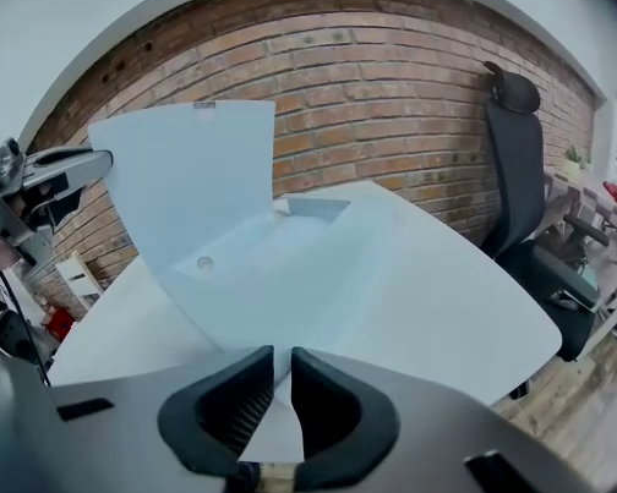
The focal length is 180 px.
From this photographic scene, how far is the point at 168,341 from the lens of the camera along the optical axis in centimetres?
17.4

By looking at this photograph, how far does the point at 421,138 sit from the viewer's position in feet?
1.761

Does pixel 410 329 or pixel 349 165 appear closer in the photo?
pixel 410 329

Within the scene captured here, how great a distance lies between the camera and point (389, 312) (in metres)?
0.177

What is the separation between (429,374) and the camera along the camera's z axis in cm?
11.9

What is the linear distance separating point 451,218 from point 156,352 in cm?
100.0

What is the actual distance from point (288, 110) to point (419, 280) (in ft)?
1.722

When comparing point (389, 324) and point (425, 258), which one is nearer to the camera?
point (389, 324)

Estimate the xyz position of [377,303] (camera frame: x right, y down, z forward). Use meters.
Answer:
(0.074, 0.060, 0.187)

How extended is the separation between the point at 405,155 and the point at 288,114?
0.393 meters

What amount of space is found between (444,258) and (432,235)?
0.060 meters

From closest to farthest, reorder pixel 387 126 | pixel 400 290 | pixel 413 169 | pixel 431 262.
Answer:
pixel 400 290, pixel 431 262, pixel 387 126, pixel 413 169

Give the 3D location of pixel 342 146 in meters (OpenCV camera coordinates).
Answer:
(0.106, -0.302, 0.530)

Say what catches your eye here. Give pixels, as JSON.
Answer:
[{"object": "raised cover", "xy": [197, 185]}]

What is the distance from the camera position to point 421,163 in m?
0.580

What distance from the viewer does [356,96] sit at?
0.458 m

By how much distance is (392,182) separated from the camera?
0.607 meters

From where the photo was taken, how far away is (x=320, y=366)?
78 mm
